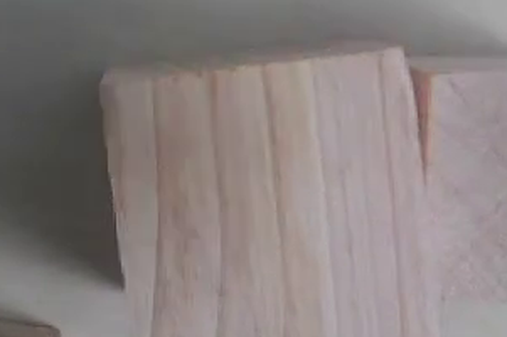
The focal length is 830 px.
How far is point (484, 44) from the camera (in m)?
0.220
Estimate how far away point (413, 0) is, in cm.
21.7
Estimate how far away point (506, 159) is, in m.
0.169
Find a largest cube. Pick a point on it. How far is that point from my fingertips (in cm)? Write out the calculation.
Where the fingertips would meet: at (230, 331), depth ~ 12.0 cm
Largest cube: at (265, 174), depth ~ 15.5 cm
Ahead = object depth - fingertip depth = 15.5 - 12.0 = 3.5 cm
Right of the fingertips ~ 0.7 cm
Down from the fingertips ~ -1.9 cm
Total distance = sqrt(ahead**2 + right**2 + down**2) = sqrt(3.5**2 + 0.7**2 + (-1.9)**2) = 4.0 cm
